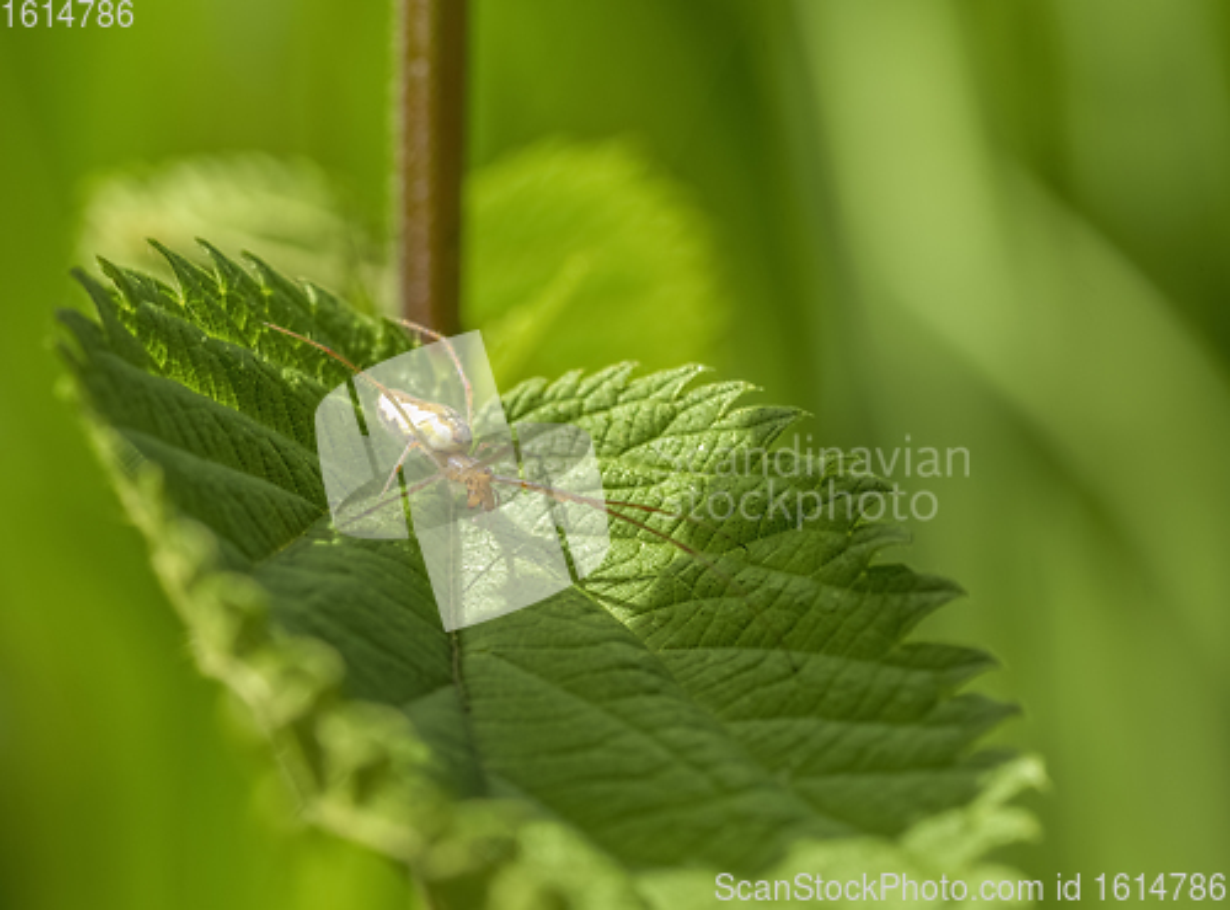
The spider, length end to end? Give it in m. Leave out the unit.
0.025
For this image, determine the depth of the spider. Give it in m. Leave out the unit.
0.074
